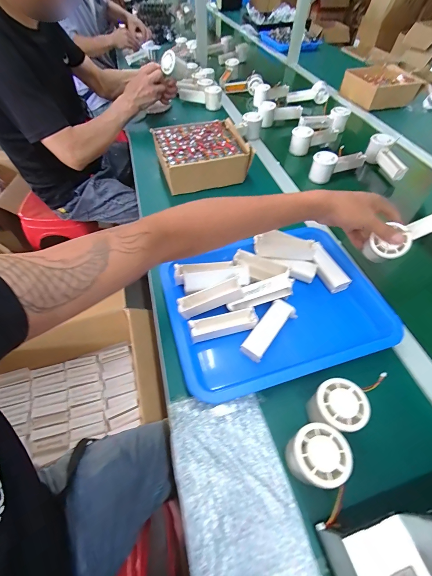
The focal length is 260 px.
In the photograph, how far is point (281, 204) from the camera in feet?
1.209

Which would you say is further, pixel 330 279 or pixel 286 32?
pixel 286 32

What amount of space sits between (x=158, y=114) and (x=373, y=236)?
34.45 inches

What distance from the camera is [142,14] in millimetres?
1912

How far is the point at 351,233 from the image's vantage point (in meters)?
0.486

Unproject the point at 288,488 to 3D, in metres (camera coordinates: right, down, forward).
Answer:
(0.083, 0.229, 0.302)

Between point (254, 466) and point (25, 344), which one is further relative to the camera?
point (25, 344)

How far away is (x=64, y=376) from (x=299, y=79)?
189.3 cm

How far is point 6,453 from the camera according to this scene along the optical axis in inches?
15.47

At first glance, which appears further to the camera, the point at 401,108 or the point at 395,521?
the point at 401,108

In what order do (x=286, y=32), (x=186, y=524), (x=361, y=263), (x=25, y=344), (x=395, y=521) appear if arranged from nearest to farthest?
(x=395, y=521) < (x=186, y=524) < (x=25, y=344) < (x=361, y=263) < (x=286, y=32)

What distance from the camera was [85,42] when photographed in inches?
51.67

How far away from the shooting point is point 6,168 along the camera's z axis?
1489 mm

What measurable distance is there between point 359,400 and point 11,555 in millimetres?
521

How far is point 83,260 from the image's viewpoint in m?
0.240

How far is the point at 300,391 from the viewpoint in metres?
0.366

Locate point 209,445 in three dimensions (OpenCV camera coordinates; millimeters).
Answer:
(-8, 195, 326)

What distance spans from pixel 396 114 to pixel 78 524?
4.977 feet

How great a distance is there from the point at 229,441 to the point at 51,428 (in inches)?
29.88

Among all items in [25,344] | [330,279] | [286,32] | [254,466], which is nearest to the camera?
[254,466]

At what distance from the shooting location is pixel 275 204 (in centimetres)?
36.7

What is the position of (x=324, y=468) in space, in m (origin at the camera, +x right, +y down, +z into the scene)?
(0.110, 0.185, 0.269)

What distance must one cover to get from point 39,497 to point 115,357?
57.3 centimetres
